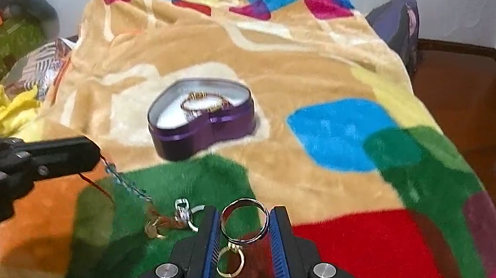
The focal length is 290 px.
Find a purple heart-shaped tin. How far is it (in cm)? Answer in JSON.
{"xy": [201, 121], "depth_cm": 24.7}
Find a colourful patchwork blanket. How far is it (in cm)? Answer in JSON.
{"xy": [342, 135], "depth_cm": 24.8}
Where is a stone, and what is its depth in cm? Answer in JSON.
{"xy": [230, 264], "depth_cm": 17.5}
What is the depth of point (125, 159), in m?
0.26
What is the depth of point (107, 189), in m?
0.24
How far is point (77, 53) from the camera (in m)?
0.62
